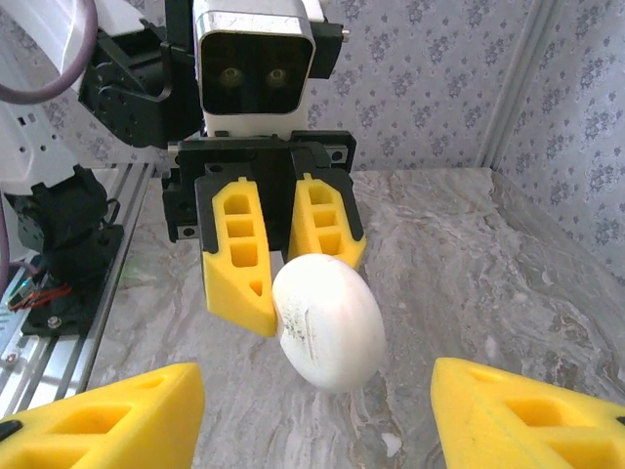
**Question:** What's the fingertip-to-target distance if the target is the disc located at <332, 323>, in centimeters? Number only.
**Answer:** 2.5

